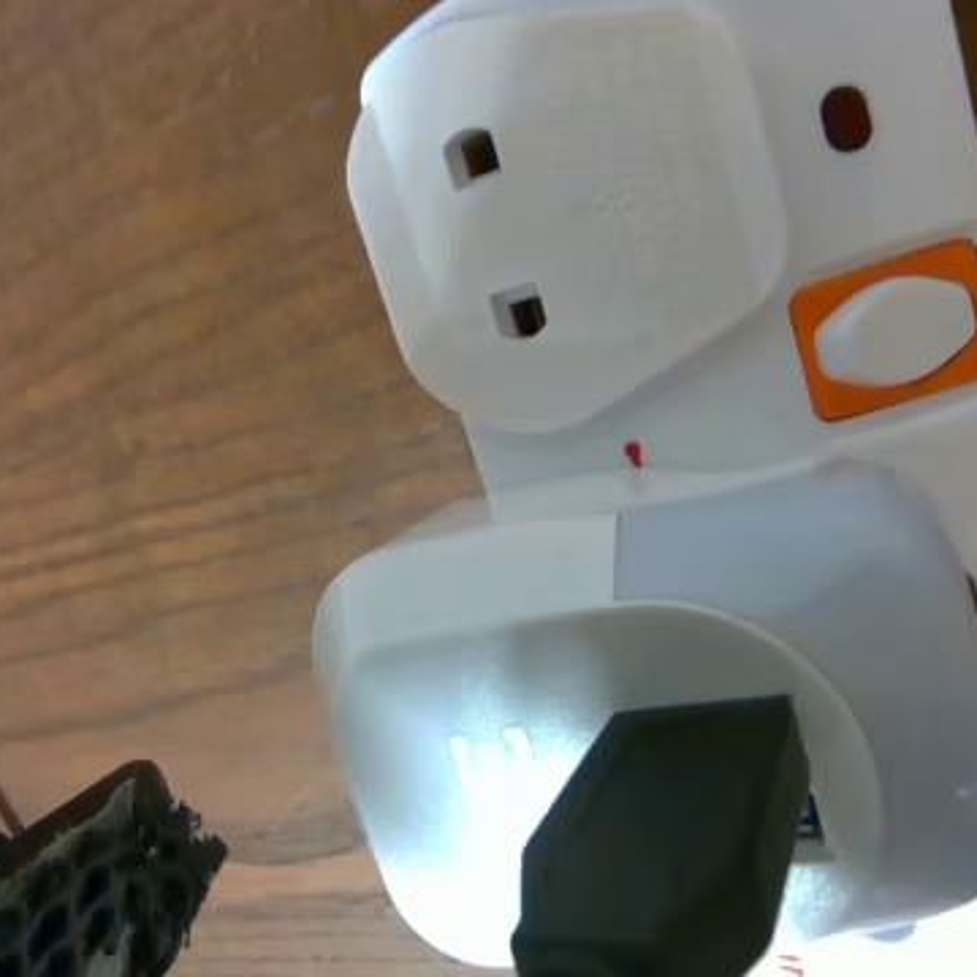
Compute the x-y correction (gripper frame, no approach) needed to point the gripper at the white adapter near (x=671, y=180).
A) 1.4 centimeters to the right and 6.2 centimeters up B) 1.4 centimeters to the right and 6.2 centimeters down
A
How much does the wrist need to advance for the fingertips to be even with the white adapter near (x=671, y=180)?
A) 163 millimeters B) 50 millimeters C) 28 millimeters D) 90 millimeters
C
